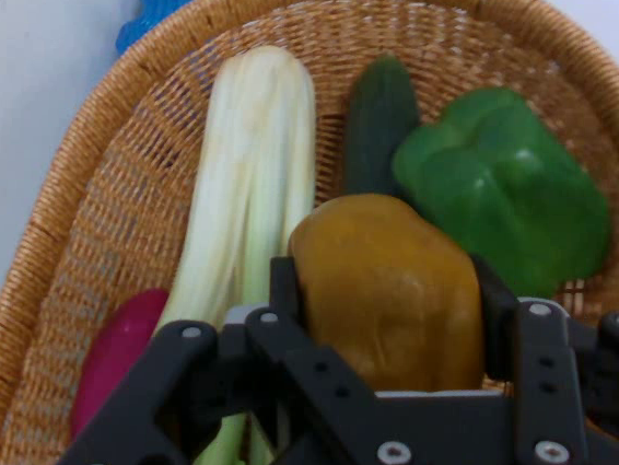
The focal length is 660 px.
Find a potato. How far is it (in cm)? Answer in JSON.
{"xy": [390, 291], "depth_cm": 16.6}
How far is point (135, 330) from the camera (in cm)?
30.4
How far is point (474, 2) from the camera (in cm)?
31.2
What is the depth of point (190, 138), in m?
0.373
